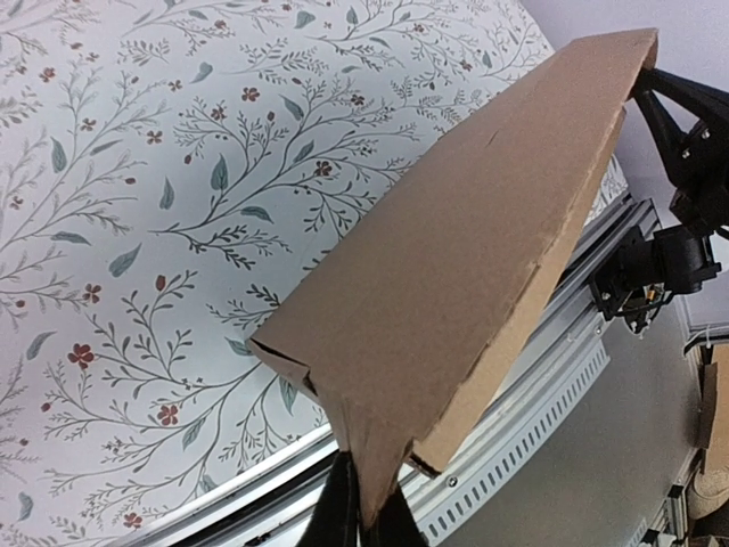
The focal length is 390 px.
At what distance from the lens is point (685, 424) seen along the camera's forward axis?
20.50 inches

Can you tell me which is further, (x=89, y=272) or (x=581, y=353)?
(x=581, y=353)

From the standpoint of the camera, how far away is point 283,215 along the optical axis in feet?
1.001

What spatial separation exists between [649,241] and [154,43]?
24.57 inches

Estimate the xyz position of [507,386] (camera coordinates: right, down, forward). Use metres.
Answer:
(0.147, 0.120, 0.359)

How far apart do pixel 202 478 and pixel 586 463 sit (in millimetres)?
434

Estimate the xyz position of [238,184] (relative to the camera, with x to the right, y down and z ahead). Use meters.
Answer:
(-0.098, -0.067, 0.295)

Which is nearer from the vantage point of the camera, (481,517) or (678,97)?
(678,97)

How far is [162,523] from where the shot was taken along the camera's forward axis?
0.220 metres

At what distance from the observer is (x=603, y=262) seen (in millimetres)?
455

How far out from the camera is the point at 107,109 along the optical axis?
260 millimetres

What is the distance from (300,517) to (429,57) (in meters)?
0.465

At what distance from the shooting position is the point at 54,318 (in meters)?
0.220

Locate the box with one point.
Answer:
[457,262]

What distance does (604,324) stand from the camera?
17.41 inches

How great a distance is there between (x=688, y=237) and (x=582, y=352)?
0.650 feet

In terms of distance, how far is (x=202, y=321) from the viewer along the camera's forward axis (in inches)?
10.45

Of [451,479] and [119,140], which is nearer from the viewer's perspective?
[119,140]
